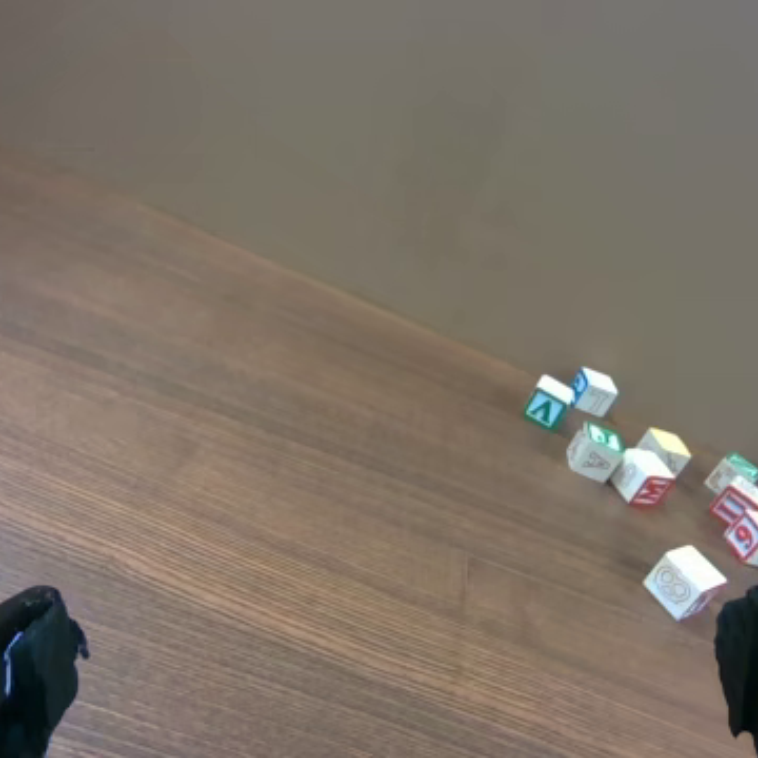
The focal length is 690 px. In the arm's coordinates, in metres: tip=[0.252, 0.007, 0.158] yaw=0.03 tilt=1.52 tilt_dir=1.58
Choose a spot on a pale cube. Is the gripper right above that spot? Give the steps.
Pale cube: pixel (685, 580)
Going straight down, the gripper lands: below the image
Error right in the image ~ 0.252 m
Error up in the image ~ 0.241 m
Image right, in the arm's axes = (cos(yaw), sin(yaw)) = (cos(0.03), sin(0.03)) = (1.000, 0.030)
Image up, in the arm's axes = (-sin(yaw), cos(yaw)) = (-0.030, 1.000)
Move = error right * image right + error up * image up = 0.252 * (1.000, 0.030) + 0.241 * (-0.030, 1.000) = (0.245, 0.249) m
Goal = tip + move = (0.252, 0.007) + (0.245, 0.249) = (0.497, 0.256) m
Length of the move = sqrt(0.245**2 + 0.249**2) = 0.349 m
Lined up (within 0.02 m)? 0.349 >= 0.02, so no
